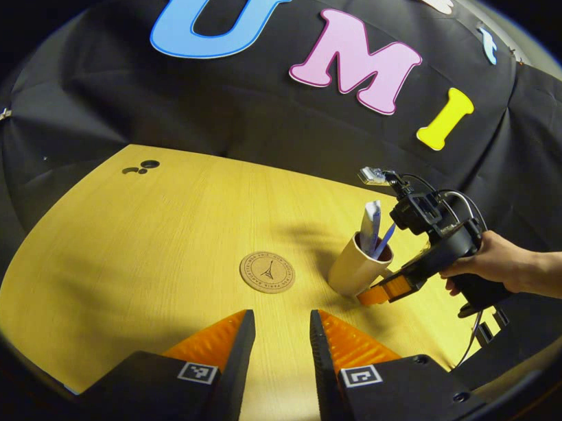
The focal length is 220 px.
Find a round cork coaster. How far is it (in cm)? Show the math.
Location: (265, 268)
Endpoints: (240, 272), (294, 272)
Span in pixels = 294 − 240 = 54 px
True span ≈ 8.4 cm
Depth = focal length × true span / span in pixels = 220 × 8.4 / 54 = 34.2 cm
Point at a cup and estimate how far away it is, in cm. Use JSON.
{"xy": [353, 271], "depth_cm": 31.2}
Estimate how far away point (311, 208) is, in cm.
55.0
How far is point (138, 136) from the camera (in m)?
0.53
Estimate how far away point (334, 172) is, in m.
0.74
